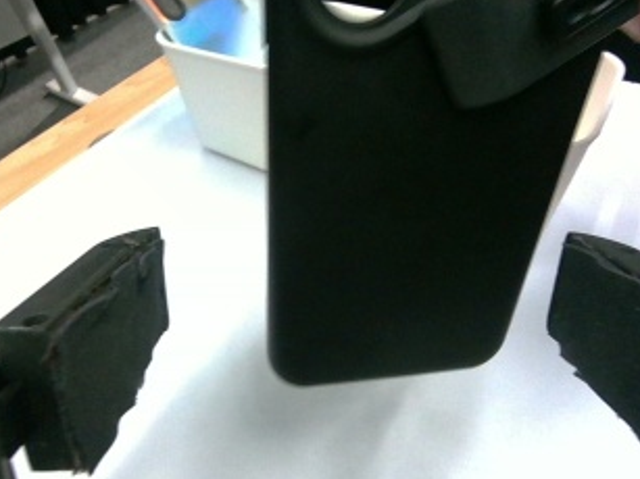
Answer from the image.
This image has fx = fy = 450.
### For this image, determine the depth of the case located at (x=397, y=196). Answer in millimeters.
Its depth is about 110 millimeters.

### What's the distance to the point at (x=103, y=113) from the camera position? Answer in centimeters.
Estimated at 46.2 centimeters.

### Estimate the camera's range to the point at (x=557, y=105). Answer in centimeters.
Close to 10.3 centimeters.

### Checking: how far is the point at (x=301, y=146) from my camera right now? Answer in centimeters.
10.0 centimeters from the camera.

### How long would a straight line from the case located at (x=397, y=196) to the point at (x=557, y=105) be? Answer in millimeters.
approx 42 millimeters

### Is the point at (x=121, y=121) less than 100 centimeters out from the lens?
Yes.

